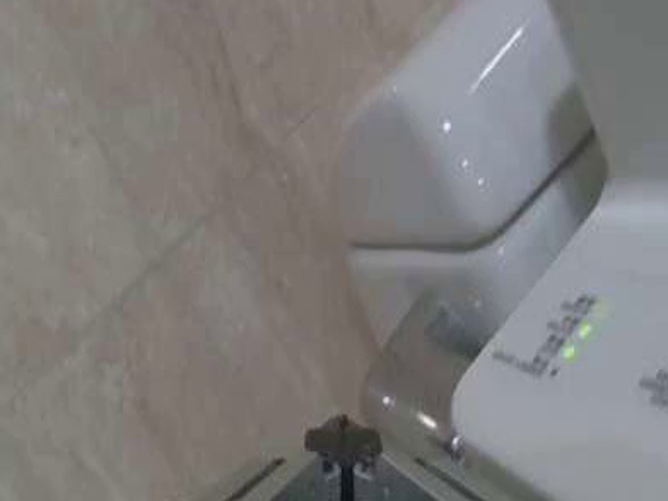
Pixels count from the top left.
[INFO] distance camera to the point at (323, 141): 0.388 meters
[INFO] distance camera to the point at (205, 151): 0.360 meters
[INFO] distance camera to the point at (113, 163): 0.341 meters
